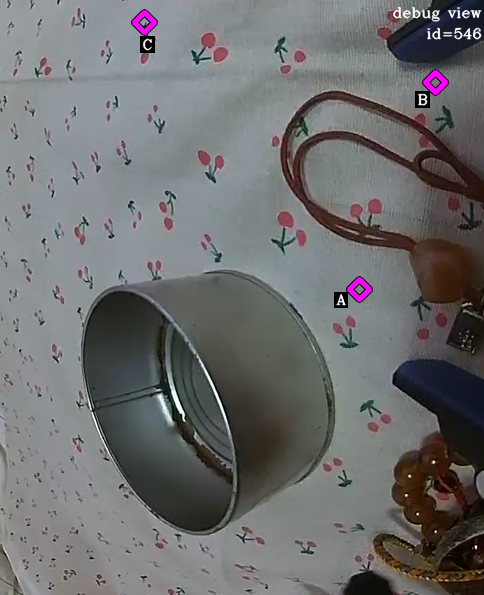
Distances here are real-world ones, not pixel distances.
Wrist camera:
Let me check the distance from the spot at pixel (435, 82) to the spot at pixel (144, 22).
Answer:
Best guess: 5.2 inches.
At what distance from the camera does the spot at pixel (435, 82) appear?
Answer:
Looks like 3.6 inches.
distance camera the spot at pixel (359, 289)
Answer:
Its depth is about 5.1 inches.
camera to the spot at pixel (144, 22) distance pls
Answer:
6.1 inches, roughly.
